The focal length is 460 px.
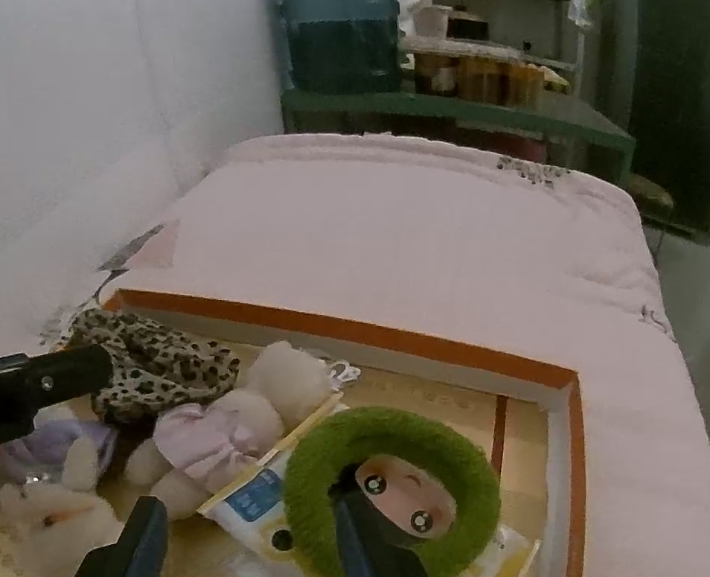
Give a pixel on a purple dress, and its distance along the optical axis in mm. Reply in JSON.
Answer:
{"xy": [90, 444], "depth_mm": 177}

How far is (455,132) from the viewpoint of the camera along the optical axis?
1372mm

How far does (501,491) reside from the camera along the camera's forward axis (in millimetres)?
205

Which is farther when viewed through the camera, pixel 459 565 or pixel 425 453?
pixel 425 453

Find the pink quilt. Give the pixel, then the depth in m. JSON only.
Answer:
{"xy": [413, 230], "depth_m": 0.422}

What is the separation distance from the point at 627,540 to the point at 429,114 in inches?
36.60

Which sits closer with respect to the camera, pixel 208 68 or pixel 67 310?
pixel 67 310

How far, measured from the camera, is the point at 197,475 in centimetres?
17.0

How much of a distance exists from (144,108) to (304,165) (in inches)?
8.11

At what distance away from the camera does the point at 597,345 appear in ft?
1.00

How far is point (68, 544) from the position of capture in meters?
0.14

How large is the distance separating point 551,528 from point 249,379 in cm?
16.7

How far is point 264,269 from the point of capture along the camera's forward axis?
0.37 metres

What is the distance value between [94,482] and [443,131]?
4.330ft

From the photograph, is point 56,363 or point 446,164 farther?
point 446,164

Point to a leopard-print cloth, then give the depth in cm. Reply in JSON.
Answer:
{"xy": [152, 364], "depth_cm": 23.8}

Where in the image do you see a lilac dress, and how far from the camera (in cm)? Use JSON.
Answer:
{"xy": [219, 431], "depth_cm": 18.8}

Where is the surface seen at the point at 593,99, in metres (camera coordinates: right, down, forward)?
(1.144, -0.928, 1.824)

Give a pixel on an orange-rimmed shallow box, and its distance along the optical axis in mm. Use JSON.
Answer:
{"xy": [573, 476], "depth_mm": 191}

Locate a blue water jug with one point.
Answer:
(338, 14)

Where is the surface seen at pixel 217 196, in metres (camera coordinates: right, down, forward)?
(-0.149, -0.107, 0.497)

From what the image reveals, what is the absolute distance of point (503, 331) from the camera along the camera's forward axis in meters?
0.31

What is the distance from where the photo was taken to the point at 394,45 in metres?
0.96
